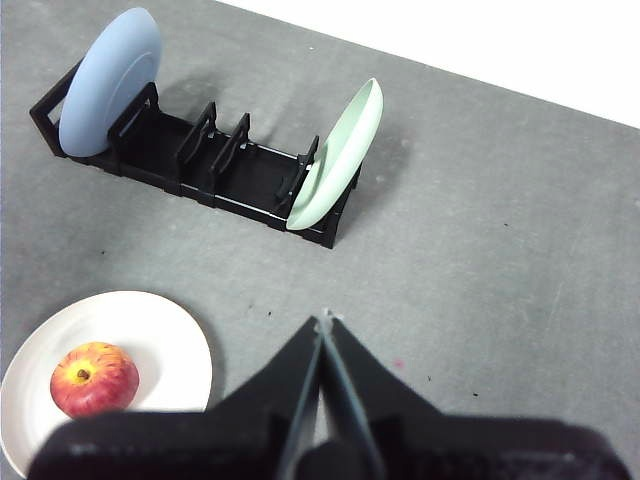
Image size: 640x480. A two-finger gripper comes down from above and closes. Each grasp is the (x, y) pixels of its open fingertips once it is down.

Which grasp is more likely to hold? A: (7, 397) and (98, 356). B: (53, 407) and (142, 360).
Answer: B

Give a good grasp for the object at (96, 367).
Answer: [[61, 424], [132, 345]]

